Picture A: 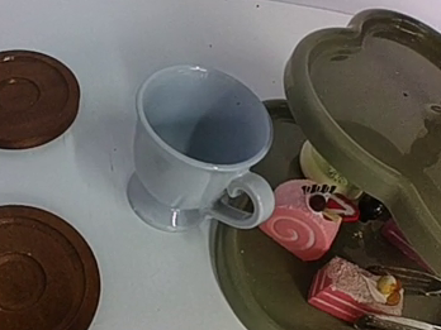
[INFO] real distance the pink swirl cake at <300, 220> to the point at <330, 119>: 10.4 cm
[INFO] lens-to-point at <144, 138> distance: 24.5 cm
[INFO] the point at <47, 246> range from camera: 26.3 cm
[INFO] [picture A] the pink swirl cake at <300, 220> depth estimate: 30.8 cm
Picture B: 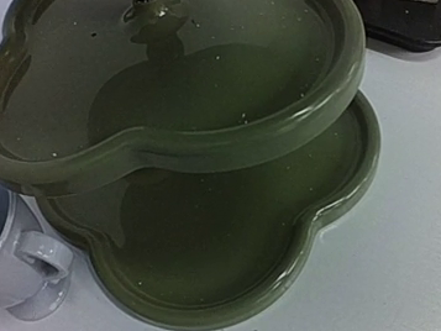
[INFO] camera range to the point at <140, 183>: 32.3 cm
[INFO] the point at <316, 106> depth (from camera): 16.7 cm
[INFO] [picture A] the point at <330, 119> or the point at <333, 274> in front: The point at <330, 119>
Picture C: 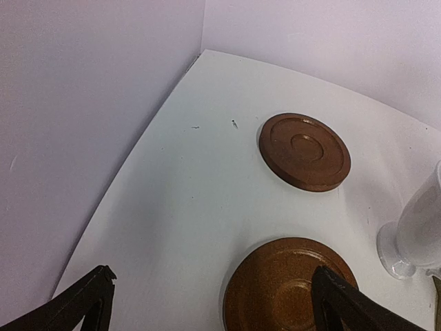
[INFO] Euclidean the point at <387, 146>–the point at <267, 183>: 21.7 cm
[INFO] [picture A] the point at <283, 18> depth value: 56.4 cm
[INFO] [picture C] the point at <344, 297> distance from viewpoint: 6.5 cm
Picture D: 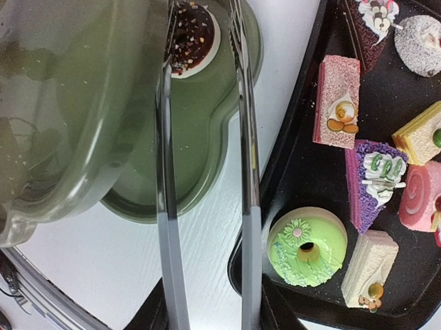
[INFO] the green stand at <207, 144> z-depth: 20.7 cm
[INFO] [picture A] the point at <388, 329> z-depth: 30.8 cm
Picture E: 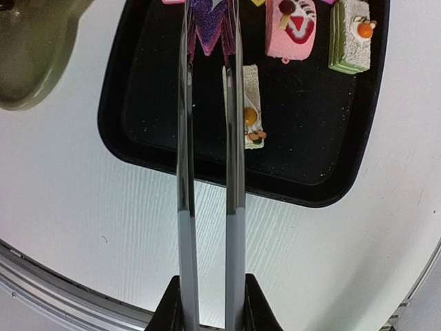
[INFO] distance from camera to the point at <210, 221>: 23.2 cm
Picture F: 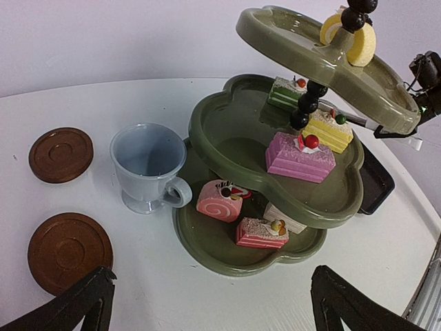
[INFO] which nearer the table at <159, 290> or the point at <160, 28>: The table at <159, 290>
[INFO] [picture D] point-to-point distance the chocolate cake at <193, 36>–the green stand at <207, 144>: 9.2 cm
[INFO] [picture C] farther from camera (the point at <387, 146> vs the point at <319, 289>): The point at <387, 146>
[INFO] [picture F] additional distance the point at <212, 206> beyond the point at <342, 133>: 5.0 cm
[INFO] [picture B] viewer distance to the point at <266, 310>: 25.6 cm
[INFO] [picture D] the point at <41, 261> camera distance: 30.7 cm
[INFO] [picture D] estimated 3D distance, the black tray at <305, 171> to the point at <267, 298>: 13.7 cm
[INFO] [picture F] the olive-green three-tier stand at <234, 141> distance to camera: 24.5 cm
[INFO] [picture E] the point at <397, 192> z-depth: 21.5 cm
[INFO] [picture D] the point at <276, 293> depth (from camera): 7.7 cm
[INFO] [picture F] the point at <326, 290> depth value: 7.8 cm
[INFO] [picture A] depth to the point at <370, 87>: 27.3 cm
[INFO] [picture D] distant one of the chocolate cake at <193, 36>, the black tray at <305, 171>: The black tray
